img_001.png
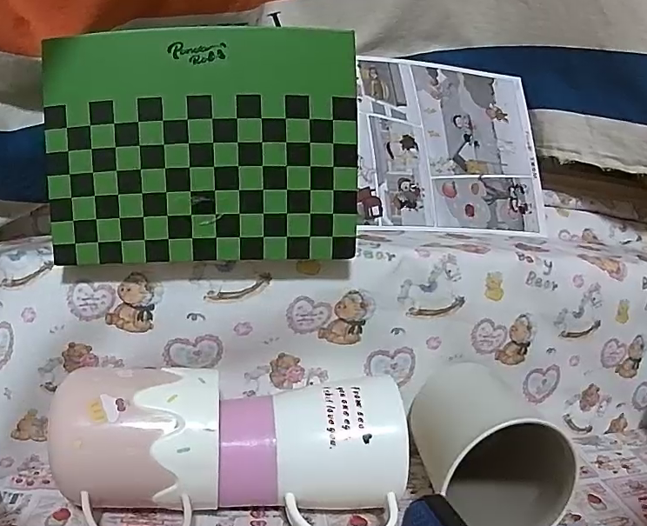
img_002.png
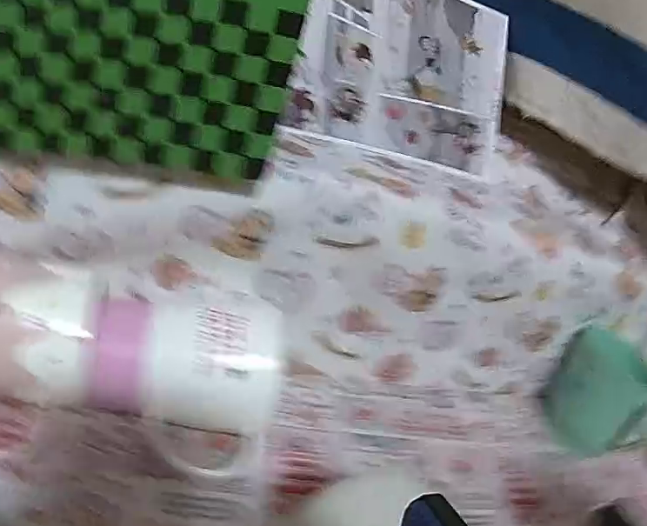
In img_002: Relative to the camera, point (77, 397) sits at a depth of 24.8 centimeters.
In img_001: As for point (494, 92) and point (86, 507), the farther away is point (494, 92).
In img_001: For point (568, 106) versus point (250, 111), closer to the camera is point (250, 111).
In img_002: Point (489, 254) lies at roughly 36.7 centimeters from the camera.
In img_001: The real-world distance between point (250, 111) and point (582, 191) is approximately 38.2 centimeters.
